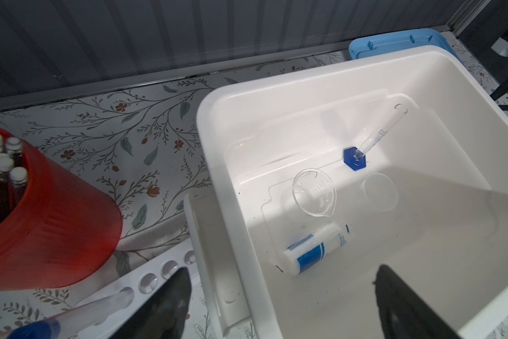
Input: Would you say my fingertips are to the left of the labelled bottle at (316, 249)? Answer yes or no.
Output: Yes
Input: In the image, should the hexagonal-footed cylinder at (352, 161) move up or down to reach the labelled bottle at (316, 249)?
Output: down
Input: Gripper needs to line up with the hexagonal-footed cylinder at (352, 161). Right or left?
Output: right
